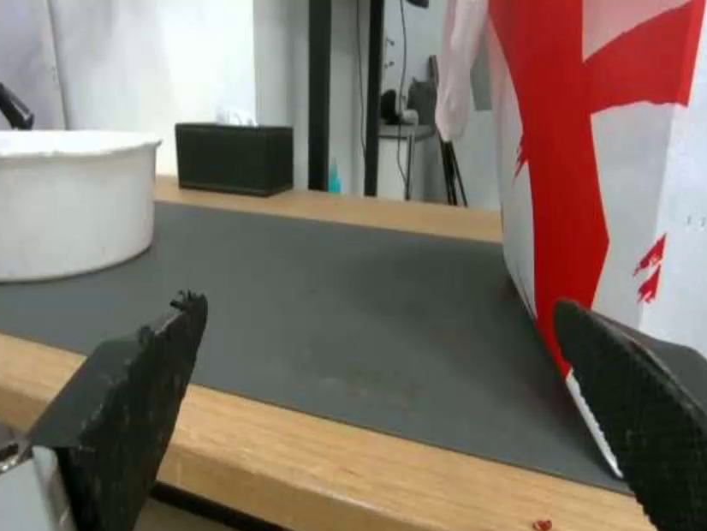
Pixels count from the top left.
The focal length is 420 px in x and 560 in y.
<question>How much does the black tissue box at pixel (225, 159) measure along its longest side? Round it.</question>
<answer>9 inches.</answer>
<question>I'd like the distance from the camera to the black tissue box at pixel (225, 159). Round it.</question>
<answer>32 inches.</answer>
